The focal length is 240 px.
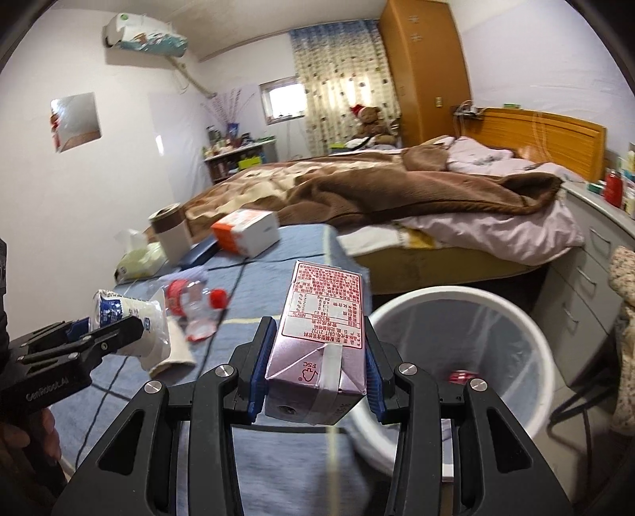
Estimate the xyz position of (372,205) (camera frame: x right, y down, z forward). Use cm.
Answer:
(19.0, -18.1, 73.4)

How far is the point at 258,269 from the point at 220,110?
2830 mm

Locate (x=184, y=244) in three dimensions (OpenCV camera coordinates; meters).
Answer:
(-0.302, -0.046, 0.526)

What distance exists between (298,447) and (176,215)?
1.695ft

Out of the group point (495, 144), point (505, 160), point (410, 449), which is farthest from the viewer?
point (495, 144)

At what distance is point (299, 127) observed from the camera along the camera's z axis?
2.469 metres

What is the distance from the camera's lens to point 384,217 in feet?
2.392

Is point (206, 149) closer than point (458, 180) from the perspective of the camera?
No

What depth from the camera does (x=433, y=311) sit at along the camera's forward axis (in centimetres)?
29.9

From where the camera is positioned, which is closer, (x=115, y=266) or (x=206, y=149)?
(x=115, y=266)

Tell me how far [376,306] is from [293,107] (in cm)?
254.0

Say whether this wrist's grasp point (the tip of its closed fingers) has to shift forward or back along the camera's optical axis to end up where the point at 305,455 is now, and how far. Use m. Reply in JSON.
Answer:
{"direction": "forward", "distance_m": 0.033}

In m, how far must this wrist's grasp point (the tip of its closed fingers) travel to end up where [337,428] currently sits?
0.124

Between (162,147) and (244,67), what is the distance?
1.419 meters

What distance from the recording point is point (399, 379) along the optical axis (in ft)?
0.238

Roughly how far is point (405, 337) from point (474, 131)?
1.919 meters

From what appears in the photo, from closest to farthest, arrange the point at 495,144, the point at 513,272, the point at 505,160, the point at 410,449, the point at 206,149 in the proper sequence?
the point at 410,449 → the point at 513,272 → the point at 505,160 → the point at 495,144 → the point at 206,149

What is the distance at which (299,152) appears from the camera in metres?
2.608

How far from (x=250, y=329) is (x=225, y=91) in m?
3.013

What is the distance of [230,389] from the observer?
71 mm

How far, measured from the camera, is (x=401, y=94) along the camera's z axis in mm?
1845

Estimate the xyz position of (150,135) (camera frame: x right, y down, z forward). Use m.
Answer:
(-1.341, -1.073, 1.505)

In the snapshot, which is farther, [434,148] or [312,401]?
[434,148]

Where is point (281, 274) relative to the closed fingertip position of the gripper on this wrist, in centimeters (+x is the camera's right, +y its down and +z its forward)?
(-5.1, -1.9, 27.8)

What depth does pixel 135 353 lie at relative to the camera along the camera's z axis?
14.4cm

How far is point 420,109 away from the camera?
5.084 ft

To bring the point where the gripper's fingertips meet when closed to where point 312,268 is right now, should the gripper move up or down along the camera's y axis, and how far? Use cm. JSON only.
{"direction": "up", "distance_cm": 3.4}
